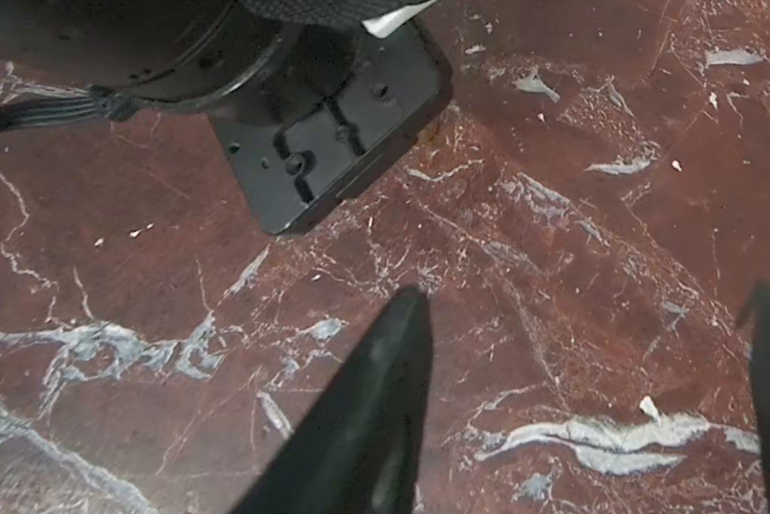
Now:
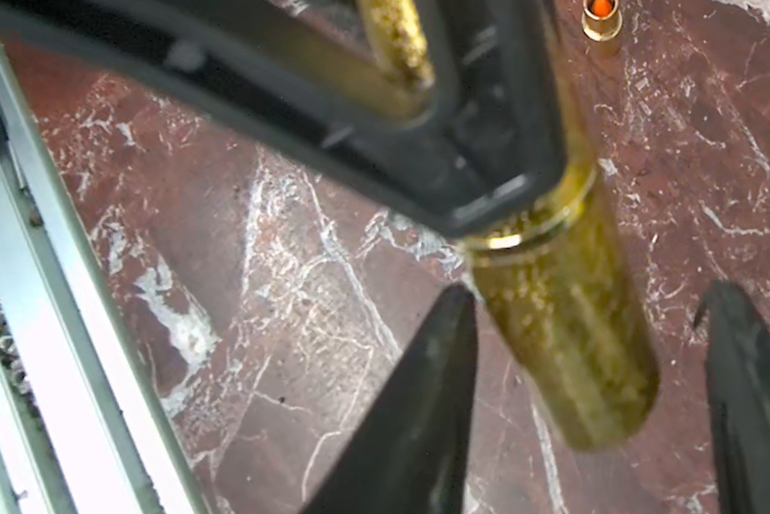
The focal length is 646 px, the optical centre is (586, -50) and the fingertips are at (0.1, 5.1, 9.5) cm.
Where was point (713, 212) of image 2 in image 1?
[418, 170]
